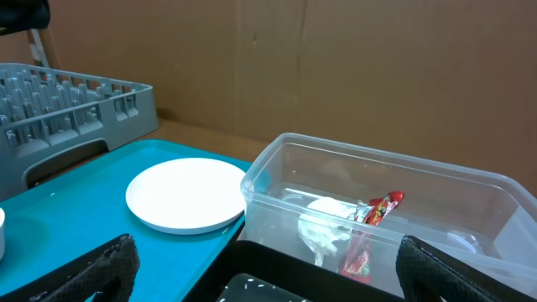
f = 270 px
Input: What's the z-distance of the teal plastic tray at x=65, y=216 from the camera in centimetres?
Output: 36.6 cm
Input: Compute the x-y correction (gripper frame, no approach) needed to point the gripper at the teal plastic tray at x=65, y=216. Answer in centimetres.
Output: 27.3 cm left and 16.4 cm down
